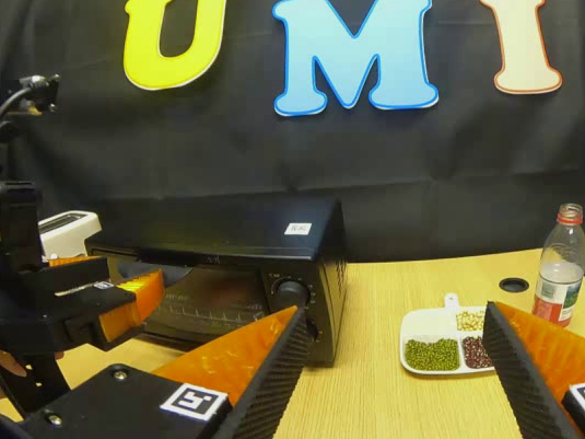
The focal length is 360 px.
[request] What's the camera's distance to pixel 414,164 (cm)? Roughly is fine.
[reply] 65 cm.
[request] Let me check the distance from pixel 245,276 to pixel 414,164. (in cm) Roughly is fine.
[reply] 44 cm.
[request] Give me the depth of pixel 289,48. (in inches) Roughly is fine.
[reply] 25 in.
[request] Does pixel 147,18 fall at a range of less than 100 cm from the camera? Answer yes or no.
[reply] Yes.
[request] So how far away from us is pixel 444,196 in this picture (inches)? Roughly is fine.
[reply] 26 in.
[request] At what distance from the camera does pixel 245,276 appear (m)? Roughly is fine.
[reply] 0.38 m.
